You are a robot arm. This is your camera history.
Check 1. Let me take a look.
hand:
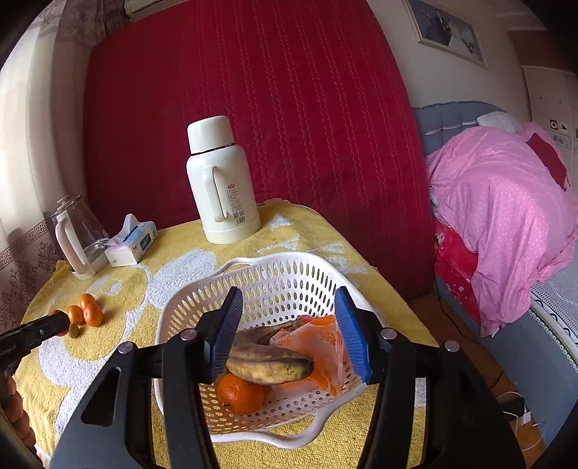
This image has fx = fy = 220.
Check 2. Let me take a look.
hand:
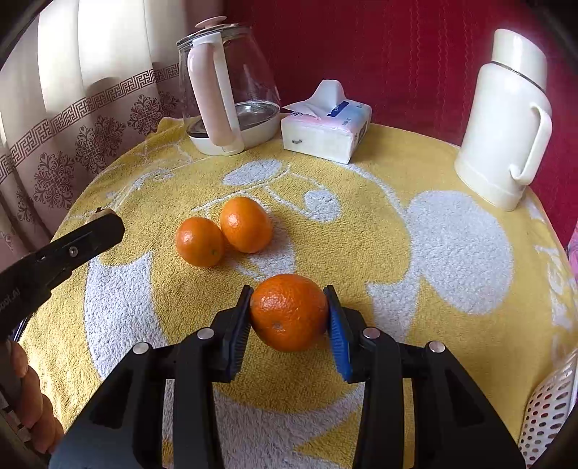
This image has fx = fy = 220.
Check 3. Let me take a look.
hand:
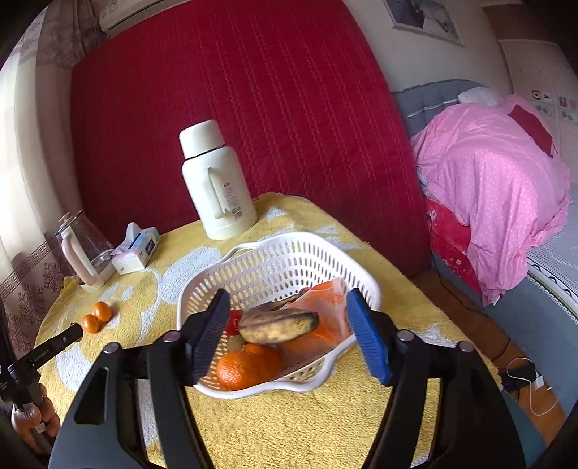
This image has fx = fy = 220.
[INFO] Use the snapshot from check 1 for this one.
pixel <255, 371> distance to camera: 12.4 cm
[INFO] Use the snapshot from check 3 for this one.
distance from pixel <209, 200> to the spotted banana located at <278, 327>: 33.1 cm
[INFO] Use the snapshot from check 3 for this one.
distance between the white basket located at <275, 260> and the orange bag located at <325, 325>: 11.7 cm
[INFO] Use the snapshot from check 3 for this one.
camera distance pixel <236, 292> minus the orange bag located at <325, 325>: 8.9 cm
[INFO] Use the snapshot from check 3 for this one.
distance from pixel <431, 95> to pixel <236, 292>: 174.1 cm
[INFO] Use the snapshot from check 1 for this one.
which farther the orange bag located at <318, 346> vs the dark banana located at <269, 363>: the orange bag
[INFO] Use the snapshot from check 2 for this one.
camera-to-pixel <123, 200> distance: 22.6 cm
